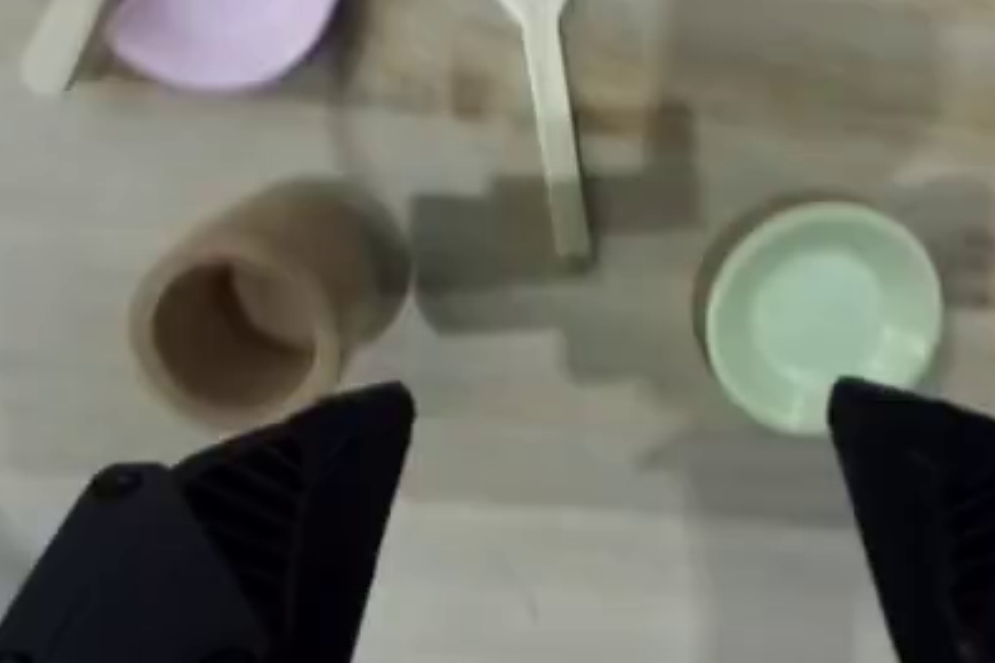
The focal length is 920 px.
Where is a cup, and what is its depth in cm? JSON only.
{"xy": [258, 303], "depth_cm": 29.9}
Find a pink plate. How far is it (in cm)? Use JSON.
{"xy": [225, 13], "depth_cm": 27.0}
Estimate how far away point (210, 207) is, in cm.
29.6
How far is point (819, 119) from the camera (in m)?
0.296
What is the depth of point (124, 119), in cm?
28.5
